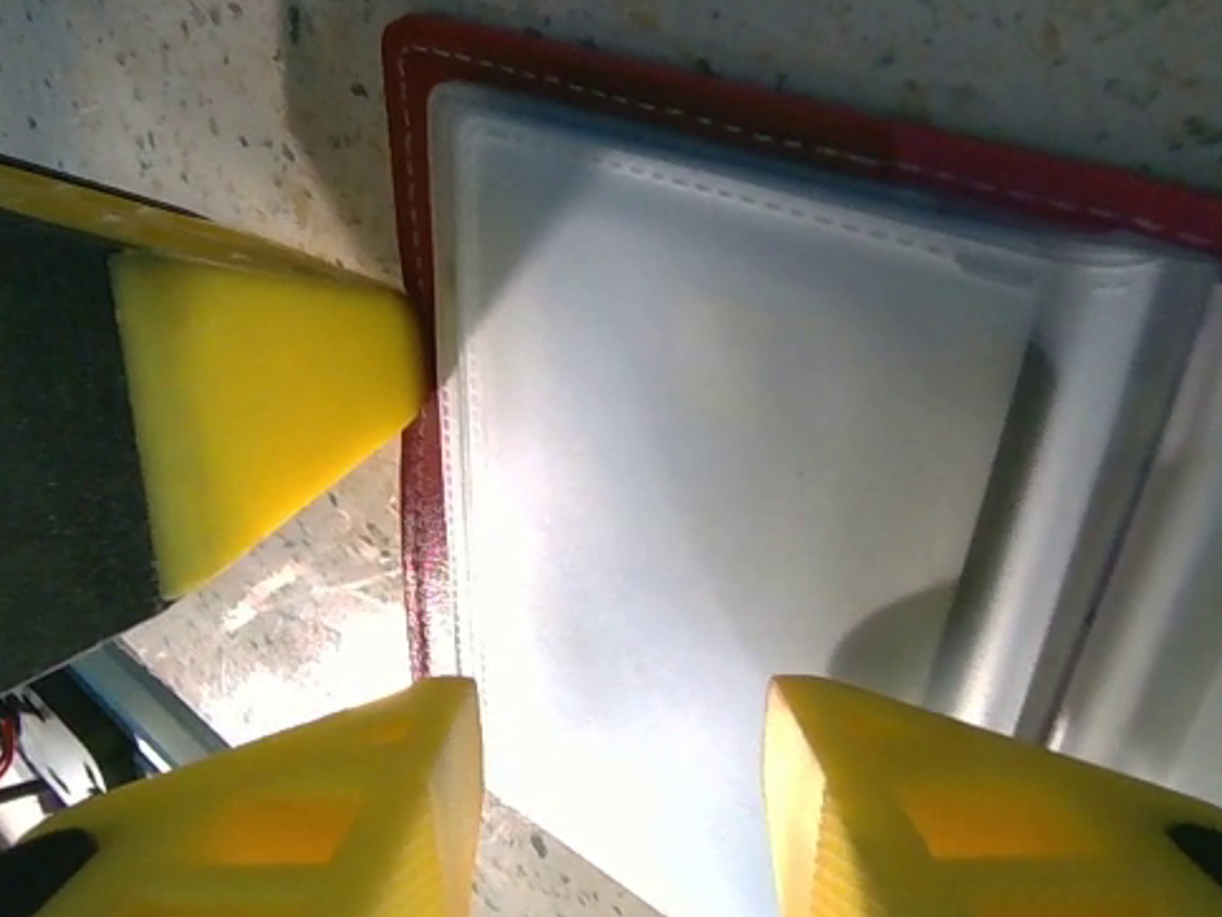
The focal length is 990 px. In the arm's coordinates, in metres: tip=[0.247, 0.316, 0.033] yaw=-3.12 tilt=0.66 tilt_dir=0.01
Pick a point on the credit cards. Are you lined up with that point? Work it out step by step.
Credit cards: pixel (730, 476)
Where the gripper would land if lowered straight down: (702, 644)
Gap right in the picture ≈ 0.002 m
Gap up in the picture ≈ 0.022 m
Picture right, in the arm's axes = (cos(yaw), sin(yaw)) = (cos(-3.12), sin(-3.12)) = (-1.000, -0.022)
Picture up, in the arm's axes = (-sin(yaw), cos(yaw)) = (0.022, -1.000)
Move = gap right × picture right + gap up × picture up = 0.002 × (-1.000, -0.022) + 0.022 × (0.022, -1.000) = (-0.002, -0.022) m
New position = tip + move = (0.247, 0.316) + (-0.002, -0.022) = (0.245, 0.294) m
Length of the move = √((-0.002)² + (-0.022)²) = 0.022 m
Lined up (within 0.02 m)? 0.022 ≥ 0.02, so no
